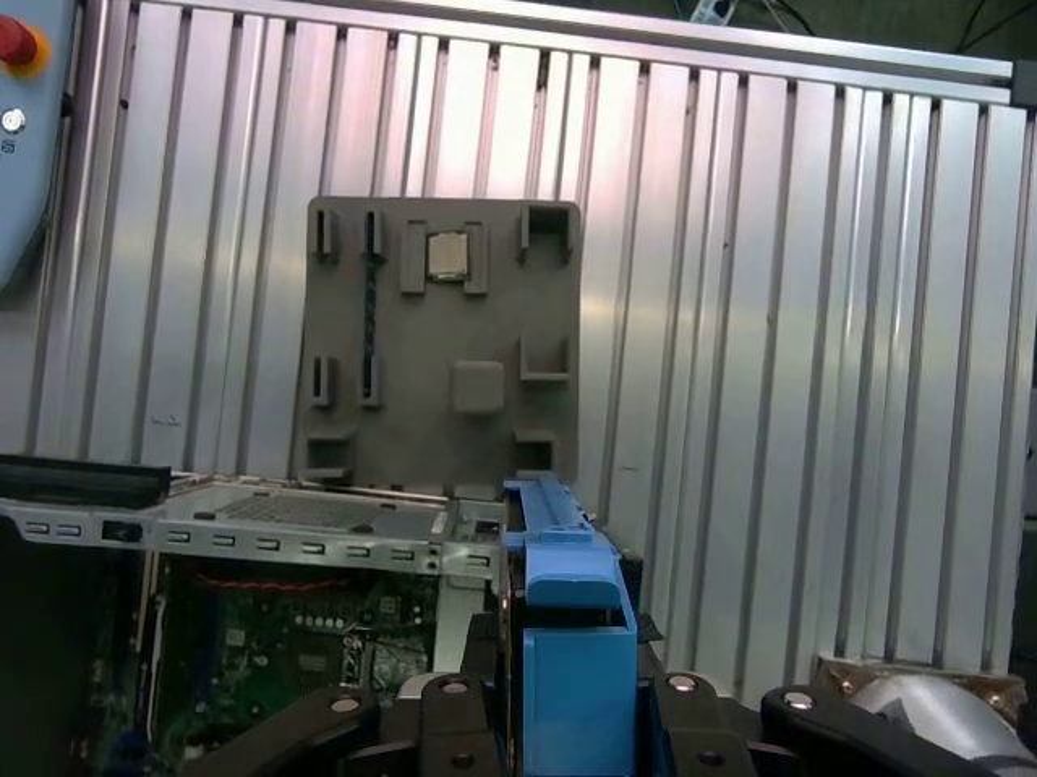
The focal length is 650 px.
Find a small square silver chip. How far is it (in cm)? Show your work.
Location: (449, 256)
Edges: (447, 232), (447, 280)
Span in the image = 280 - 232 = 48 px
True span ≈ 3.6 cm
Distance from the camera = focal length · true span / span in the image = 650 · 3.6 / 48 = 48.8 cm
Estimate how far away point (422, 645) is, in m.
0.467
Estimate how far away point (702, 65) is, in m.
0.509
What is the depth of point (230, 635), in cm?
46.7
